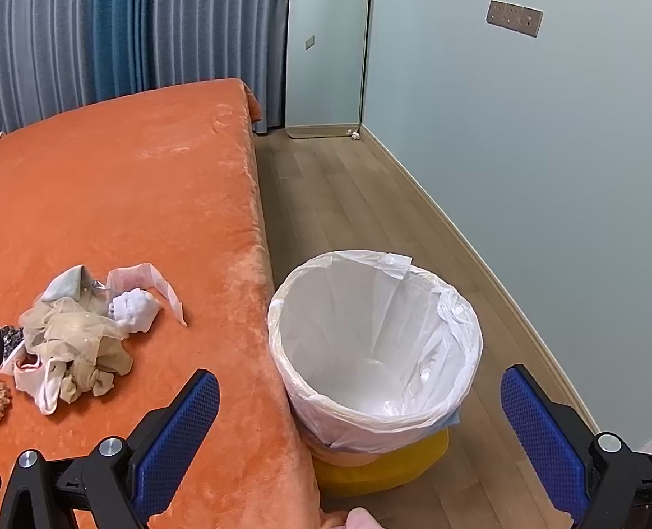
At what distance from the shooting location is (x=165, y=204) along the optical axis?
0.607 metres

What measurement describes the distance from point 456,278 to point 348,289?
2.712 ft

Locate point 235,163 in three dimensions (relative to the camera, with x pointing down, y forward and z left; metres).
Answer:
(-0.228, 0.752, 0.209)

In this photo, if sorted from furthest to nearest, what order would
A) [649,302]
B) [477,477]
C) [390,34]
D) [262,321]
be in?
[390,34] > [477,477] > [649,302] > [262,321]

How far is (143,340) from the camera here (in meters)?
0.383

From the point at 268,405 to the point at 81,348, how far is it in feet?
0.721

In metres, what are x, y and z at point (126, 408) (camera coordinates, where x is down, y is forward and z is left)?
(0.154, 0.312, 0.223)

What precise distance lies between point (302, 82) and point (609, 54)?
1.750m

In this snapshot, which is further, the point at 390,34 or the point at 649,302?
the point at 390,34

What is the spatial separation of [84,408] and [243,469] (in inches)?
8.09

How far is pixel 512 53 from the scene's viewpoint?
2.698ft

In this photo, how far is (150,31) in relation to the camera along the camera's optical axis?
1.461 m

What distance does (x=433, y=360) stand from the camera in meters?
0.446

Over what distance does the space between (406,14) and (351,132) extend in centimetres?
89.1

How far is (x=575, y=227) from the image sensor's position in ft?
2.454

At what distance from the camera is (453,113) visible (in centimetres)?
120.1

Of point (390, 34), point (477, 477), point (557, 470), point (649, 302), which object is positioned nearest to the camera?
point (557, 470)

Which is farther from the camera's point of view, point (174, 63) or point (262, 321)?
point (174, 63)

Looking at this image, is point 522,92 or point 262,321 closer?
point 262,321

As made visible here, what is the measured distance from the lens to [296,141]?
80.18 inches

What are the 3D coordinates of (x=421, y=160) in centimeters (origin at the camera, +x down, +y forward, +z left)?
(-47.8, 149.9, -43.0)

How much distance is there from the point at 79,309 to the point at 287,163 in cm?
158.9

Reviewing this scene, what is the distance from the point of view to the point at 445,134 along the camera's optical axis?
4.194ft
